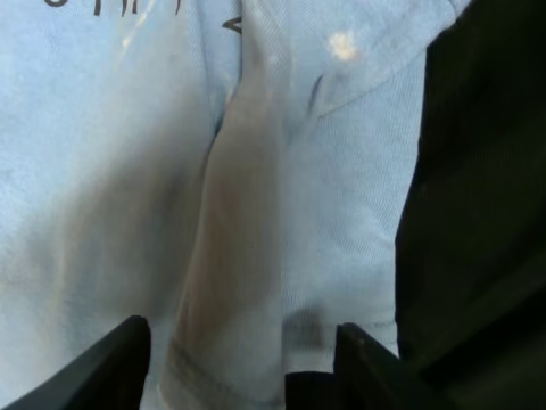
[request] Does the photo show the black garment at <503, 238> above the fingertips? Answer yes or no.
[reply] yes
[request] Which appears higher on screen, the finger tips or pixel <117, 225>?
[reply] pixel <117, 225>
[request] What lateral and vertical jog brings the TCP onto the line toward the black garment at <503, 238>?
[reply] right 86mm, then up 9mm
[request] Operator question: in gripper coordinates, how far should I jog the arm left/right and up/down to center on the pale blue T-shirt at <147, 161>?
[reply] left 31mm, then up 32mm
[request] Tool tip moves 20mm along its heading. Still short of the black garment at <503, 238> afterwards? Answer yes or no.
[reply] yes
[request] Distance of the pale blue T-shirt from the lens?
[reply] around 121mm
